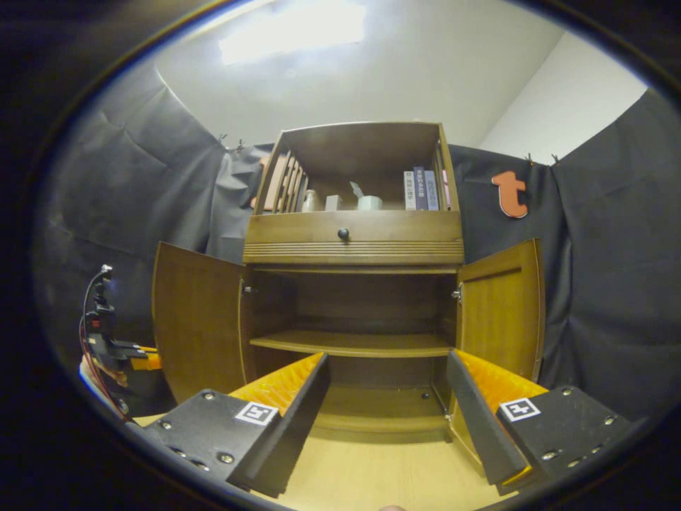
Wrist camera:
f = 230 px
The camera sees the brown wooden shoe cabinet @ column 354, row 245 at a depth of 52.2 cm.
Of the inner shelf @ column 357, row 344 and the spot at column 433, row 392, the camera is closer to the inner shelf @ column 357, row 344.
The distance between the lens and the spot at column 520, row 256 is 22.4 cm.
In this photo, of the spot at column 266, row 146 and the spot at column 492, row 169, the one closer to the camera is the spot at column 492, row 169.
Along the camera's viewing axis, the spot at column 379, row 257 is 50.1 cm out.
The segment joining the brown wooden shoe cabinet @ column 354, row 245 and the inner shelf @ column 357, row 344 has a length of 31.6 cm.
